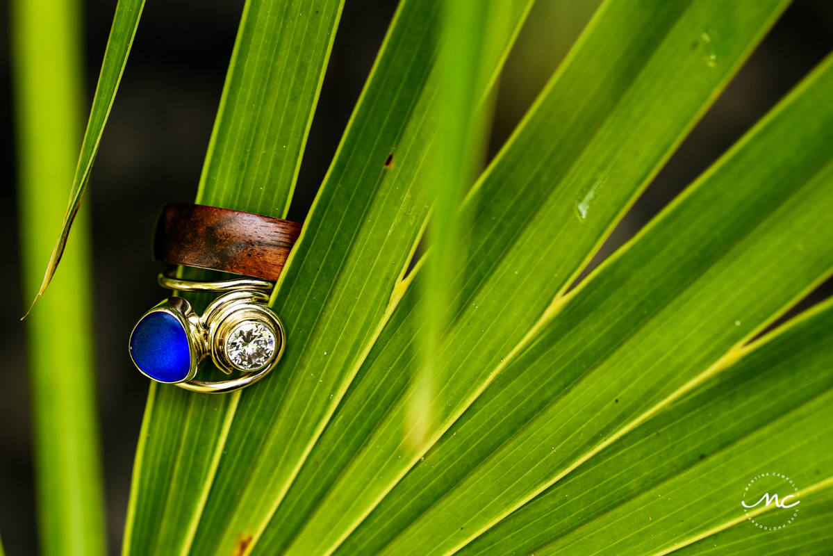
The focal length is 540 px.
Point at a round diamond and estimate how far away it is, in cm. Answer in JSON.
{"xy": [250, 345], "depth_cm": 7.5}
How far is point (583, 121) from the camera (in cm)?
6.7
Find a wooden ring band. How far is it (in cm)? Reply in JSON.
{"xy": [223, 239], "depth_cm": 7.6}
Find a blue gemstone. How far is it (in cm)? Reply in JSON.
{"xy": [161, 347], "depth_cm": 7.7}
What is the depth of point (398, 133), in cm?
7.2
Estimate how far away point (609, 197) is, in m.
0.069
